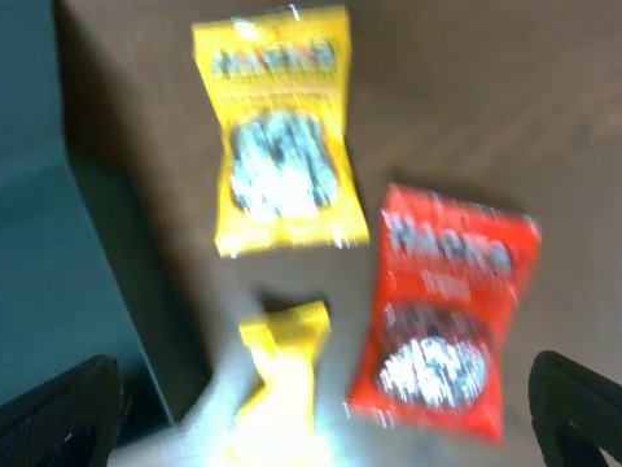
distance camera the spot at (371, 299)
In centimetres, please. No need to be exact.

32 centimetres

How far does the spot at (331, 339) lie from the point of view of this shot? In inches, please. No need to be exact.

13 inches

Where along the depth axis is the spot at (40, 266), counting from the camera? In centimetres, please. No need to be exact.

33 centimetres

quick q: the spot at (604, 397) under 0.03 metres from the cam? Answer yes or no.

no

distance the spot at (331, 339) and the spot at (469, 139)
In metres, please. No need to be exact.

0.19 metres

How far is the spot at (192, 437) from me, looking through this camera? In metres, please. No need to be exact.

0.33 metres

